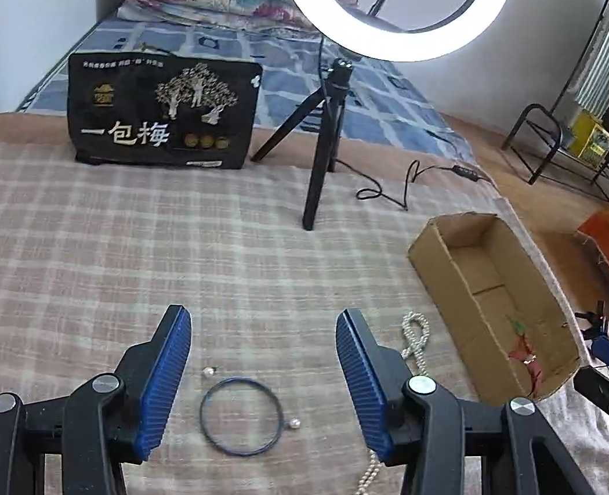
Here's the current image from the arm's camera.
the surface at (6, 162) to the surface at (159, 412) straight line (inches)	18.3
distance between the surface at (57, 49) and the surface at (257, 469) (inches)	34.1
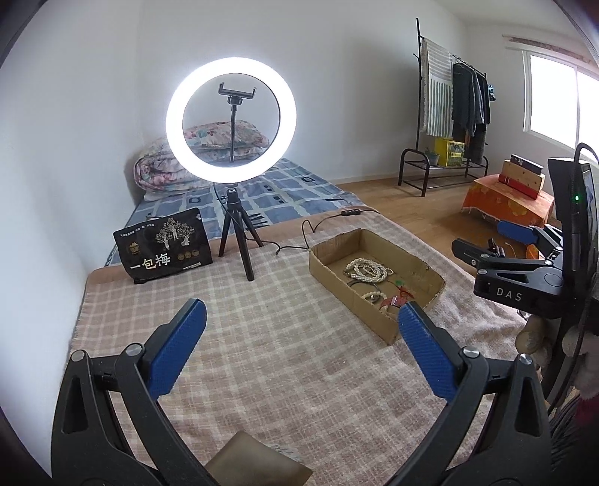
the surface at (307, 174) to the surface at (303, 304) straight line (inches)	37.7
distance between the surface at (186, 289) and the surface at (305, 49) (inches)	71.3
